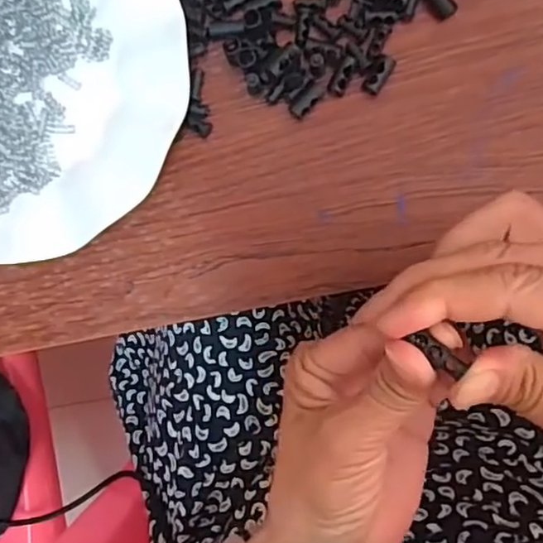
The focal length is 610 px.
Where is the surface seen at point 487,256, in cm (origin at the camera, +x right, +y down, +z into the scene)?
(7.6, -0.5, 22.0)

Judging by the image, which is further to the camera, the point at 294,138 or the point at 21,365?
the point at 21,365

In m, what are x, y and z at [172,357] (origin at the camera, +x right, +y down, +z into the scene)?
(-0.073, 0.063, 0.449)

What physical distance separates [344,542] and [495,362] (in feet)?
0.318

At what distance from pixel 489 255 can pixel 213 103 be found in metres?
0.167

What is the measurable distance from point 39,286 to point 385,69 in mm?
214

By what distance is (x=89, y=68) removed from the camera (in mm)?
322

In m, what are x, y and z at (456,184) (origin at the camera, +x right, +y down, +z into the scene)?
(0.092, -0.044, 0.313)

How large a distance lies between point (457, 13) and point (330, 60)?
66 mm

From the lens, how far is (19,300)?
33.4 centimetres

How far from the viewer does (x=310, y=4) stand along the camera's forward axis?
0.311 metres

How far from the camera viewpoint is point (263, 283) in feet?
1.050

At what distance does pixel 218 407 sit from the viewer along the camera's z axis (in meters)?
0.423

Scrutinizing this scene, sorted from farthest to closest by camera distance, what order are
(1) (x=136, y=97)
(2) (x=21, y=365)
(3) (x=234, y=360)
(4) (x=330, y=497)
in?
1. (2) (x=21, y=365)
2. (3) (x=234, y=360)
3. (1) (x=136, y=97)
4. (4) (x=330, y=497)

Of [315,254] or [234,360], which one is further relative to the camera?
[234,360]

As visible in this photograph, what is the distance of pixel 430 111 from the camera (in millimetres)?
314

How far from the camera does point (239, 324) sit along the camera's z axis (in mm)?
426

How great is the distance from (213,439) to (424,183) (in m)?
0.226

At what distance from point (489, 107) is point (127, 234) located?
19.7cm

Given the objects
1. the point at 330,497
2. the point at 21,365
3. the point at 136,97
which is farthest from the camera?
the point at 21,365

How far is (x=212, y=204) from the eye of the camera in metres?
0.324

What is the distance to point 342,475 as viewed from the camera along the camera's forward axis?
229 millimetres

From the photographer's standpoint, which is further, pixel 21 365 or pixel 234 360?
pixel 21 365
